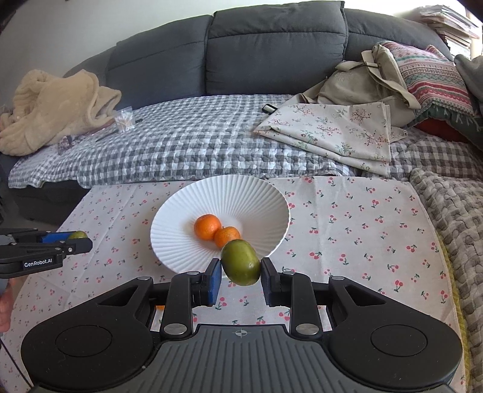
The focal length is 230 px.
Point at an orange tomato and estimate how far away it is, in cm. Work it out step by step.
Position in the image: (207, 224)
Edge pixels: (199, 237), (214, 215)
Span in the image = sqrt((214 - 199)^2 + (237 - 215)^2) = 27 px
True span ≈ 4.1 cm
Distance from the camera = focal length * true span / span in the image = 230 * 4.1 / 27 = 34.9 cm
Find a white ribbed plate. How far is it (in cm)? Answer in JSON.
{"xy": [247, 203], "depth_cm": 38.0}
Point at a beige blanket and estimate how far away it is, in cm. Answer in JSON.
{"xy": [79, 101], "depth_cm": 84.6}
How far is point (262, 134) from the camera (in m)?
0.472
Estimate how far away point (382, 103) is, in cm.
42.8
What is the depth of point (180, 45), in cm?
79.1
